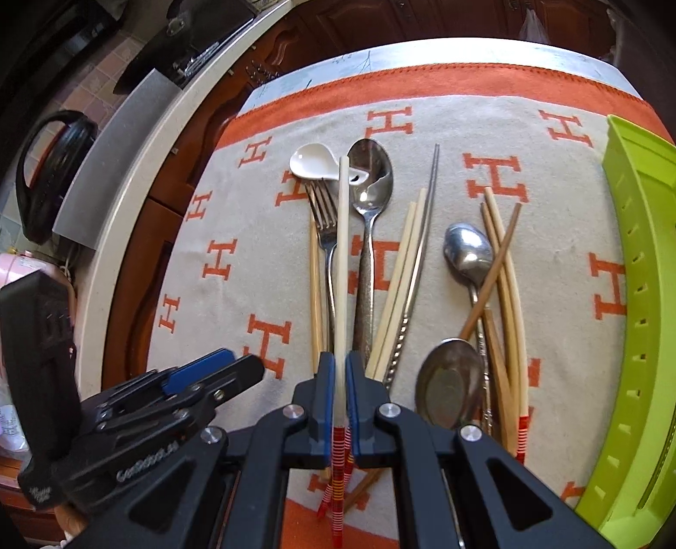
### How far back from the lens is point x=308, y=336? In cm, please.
Approx. 18.7 centimeters

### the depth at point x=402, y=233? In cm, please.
Approx. 18.0 centimeters

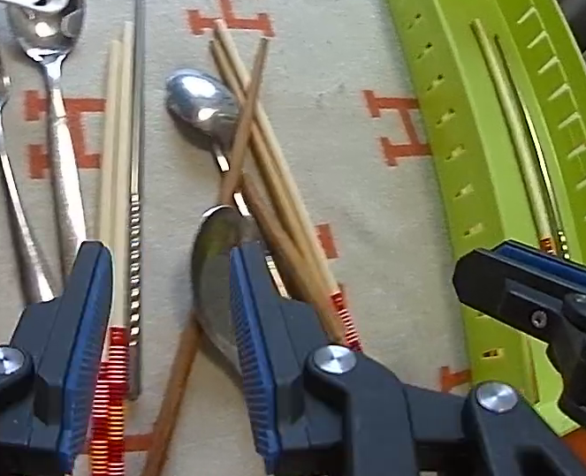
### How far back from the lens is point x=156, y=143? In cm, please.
Approx. 23.7 centimeters

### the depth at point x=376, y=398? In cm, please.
Approx. 8.1 centimeters

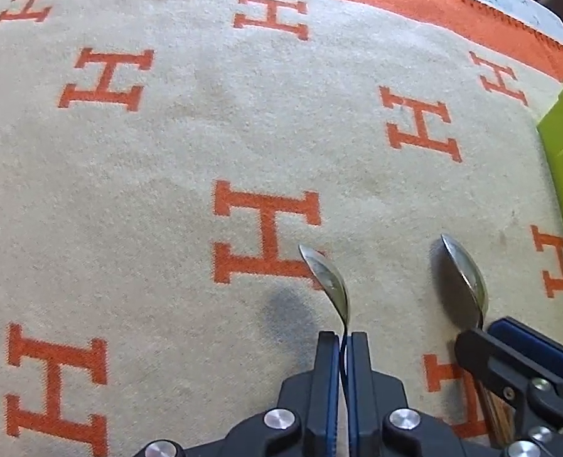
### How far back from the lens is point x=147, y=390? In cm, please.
Approx. 12.6 centimeters

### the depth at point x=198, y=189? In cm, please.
Approx. 16.1 centimeters

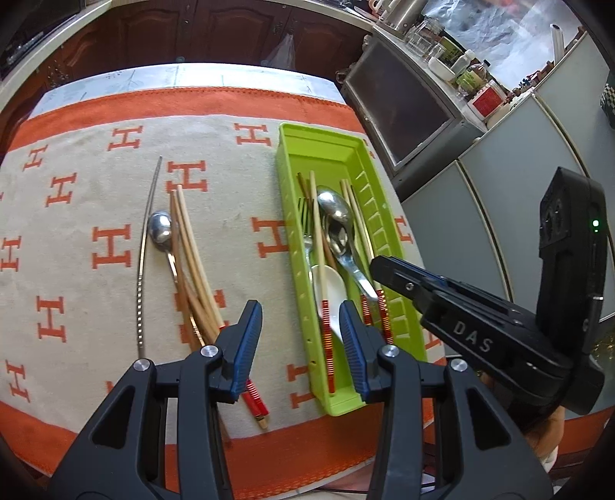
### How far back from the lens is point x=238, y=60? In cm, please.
Approx. 74.8 centimeters

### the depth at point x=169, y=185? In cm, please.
Approx. 22.0 centimeters

